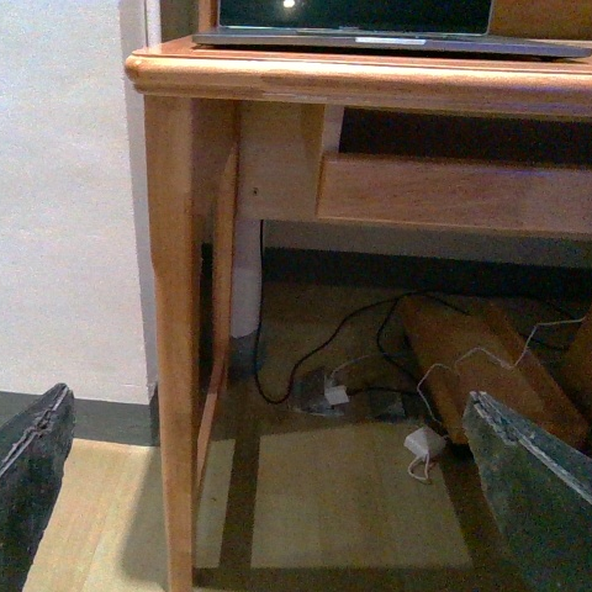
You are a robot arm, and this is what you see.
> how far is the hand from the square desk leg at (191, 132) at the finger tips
My estimate: 304mm.
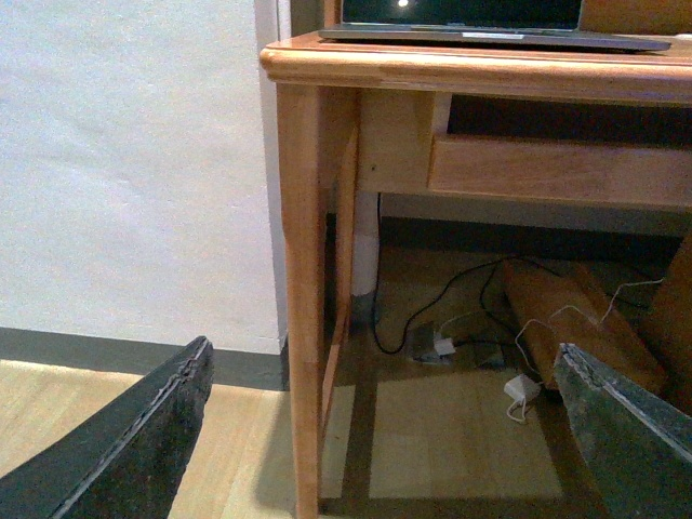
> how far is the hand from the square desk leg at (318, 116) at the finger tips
My estimate: 307mm.
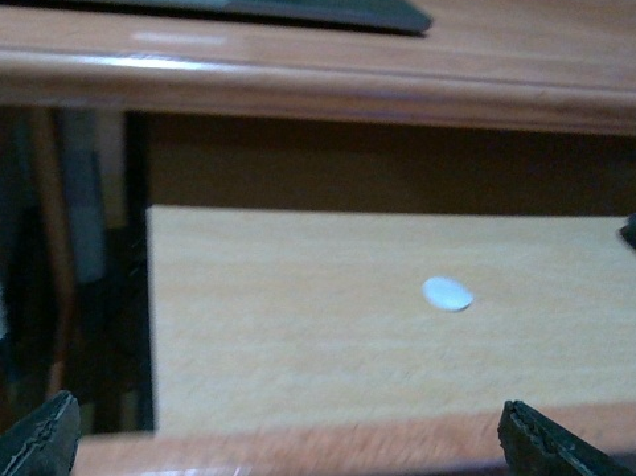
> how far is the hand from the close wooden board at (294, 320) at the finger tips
My estimate: 129mm.
